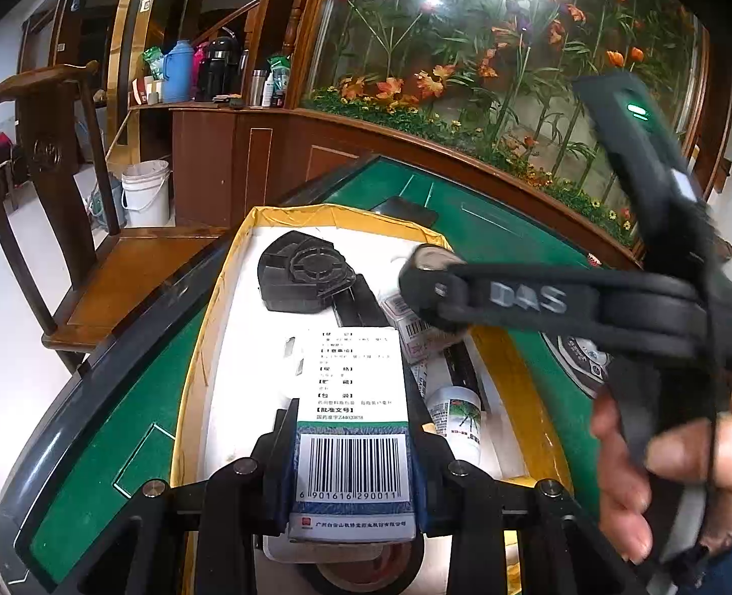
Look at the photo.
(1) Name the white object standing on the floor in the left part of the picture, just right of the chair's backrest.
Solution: It is a white bucket.
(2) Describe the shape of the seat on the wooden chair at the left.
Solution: The chair's seat is flat and roughly rectangular.
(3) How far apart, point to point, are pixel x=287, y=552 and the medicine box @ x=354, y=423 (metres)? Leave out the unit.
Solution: 0.058
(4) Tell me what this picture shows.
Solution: A black gripper holds a small box with a barcode above a yellow-edged tray of assorted items on a green table, with a hand holding a black device at the right and a wooden chair at the left.
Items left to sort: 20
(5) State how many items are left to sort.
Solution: There are 20 items left to sort.
